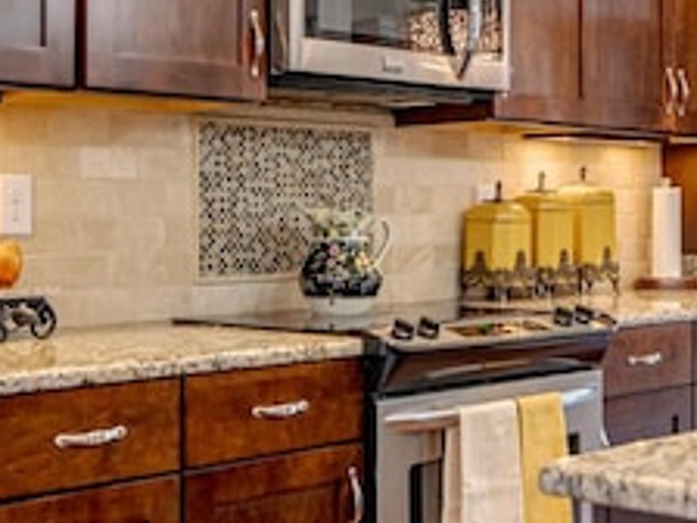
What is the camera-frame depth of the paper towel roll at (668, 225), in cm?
442.6
